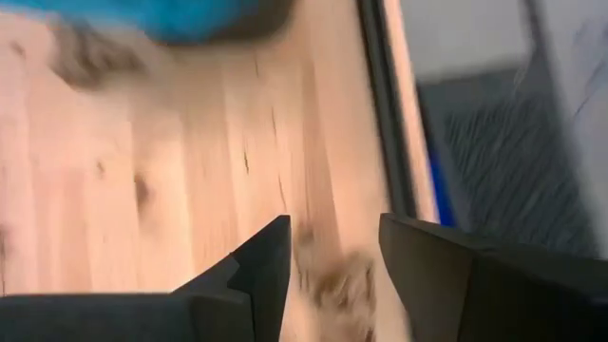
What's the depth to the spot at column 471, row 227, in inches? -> 19.2 inches
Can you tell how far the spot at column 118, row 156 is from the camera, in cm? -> 27.7 centimetres
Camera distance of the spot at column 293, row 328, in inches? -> 10.6 inches
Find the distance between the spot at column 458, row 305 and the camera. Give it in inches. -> 2.6 inches
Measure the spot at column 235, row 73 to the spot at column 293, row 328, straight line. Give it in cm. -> 23.9 centimetres
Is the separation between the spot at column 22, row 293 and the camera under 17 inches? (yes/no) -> yes
